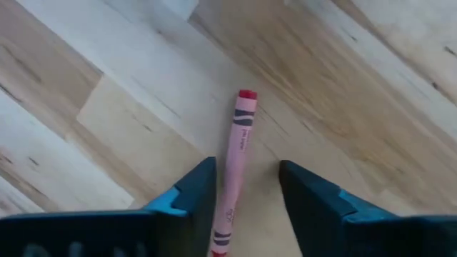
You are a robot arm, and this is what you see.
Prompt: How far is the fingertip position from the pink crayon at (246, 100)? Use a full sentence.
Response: The Euclidean distance from the gripper fingertips to the pink crayon at (246, 100) is 32mm.

